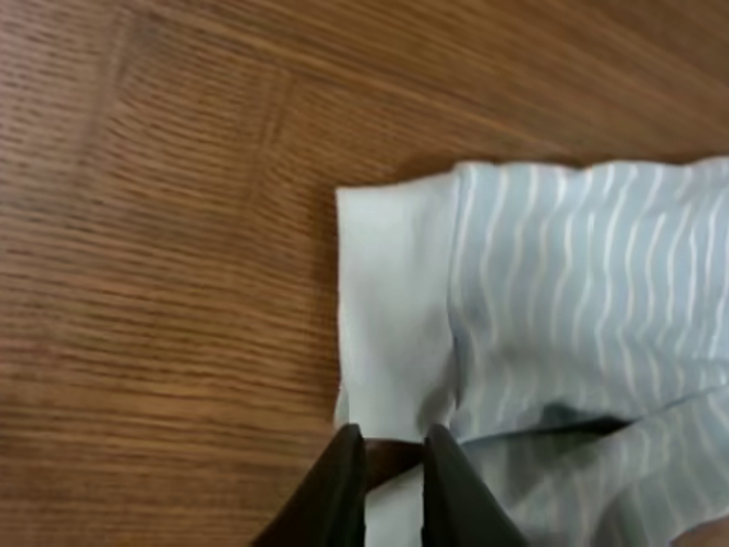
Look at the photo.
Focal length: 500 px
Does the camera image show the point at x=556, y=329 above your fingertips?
yes
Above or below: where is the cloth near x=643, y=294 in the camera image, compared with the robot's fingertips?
above
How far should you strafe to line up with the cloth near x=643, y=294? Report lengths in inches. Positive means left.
-3.4
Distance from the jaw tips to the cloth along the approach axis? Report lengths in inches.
3.2
